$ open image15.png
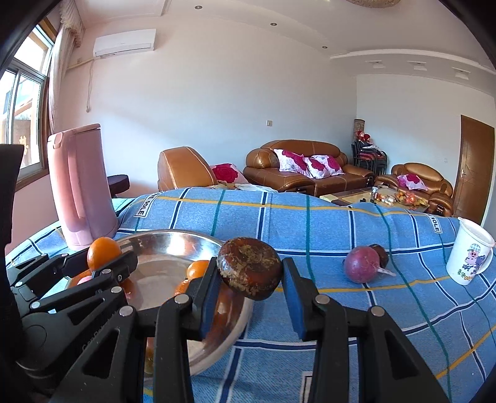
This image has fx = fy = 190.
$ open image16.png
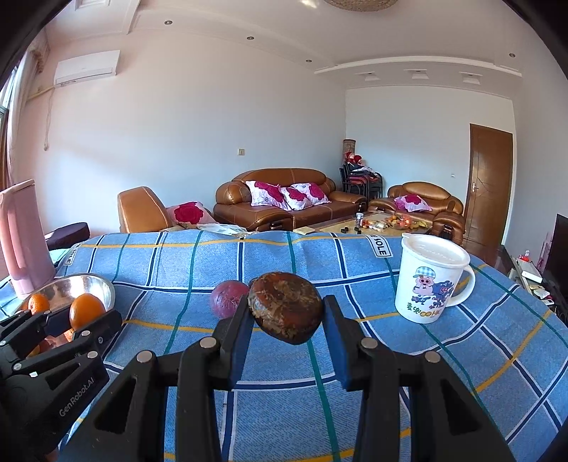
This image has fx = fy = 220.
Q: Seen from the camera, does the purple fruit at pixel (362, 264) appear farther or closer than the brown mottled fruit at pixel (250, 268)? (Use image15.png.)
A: farther
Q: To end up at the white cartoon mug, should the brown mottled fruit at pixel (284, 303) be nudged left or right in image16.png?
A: right
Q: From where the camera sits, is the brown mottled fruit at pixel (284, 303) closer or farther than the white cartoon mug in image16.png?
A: closer
